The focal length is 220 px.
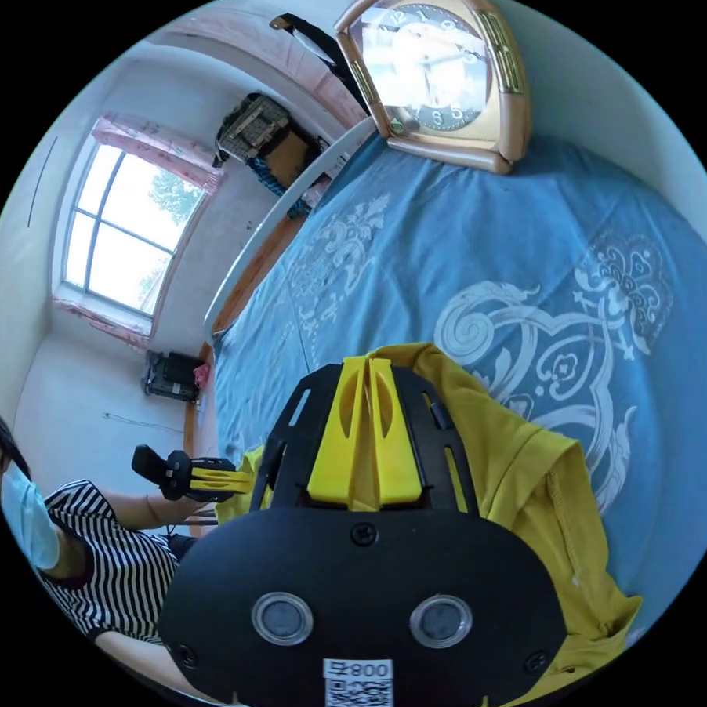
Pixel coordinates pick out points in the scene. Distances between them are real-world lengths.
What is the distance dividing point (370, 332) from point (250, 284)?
3.333 m

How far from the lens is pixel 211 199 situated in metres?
2.071

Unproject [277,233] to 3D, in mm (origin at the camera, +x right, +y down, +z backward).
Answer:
(-1056, -1649, -2700)

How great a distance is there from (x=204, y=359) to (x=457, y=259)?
454.1 centimetres

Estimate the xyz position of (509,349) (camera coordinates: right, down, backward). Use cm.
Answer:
(15.6, -0.6, -18.5)

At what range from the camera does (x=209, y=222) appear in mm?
2292

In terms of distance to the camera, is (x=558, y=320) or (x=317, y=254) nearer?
(x=558, y=320)

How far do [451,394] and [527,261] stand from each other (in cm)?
17.7

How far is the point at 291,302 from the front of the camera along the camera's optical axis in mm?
512

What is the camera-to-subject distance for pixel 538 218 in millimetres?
180

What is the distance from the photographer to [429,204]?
12.08 inches

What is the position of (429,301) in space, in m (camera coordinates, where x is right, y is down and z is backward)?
(0.096, -0.067, -0.266)

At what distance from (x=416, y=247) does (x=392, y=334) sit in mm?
143

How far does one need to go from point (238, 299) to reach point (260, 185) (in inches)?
68.68

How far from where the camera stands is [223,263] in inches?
109.98

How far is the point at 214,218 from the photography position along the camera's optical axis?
7.455ft

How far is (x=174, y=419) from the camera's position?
3.351 metres

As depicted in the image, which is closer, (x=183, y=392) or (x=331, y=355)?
(x=331, y=355)

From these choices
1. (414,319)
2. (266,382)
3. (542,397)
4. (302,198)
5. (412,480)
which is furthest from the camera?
(302,198)

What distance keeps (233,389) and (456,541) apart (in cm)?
69.6

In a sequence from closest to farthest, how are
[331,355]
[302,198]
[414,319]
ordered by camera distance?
[414,319]
[331,355]
[302,198]

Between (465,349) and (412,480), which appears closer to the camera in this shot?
(412,480)

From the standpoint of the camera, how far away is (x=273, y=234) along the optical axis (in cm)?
269.4
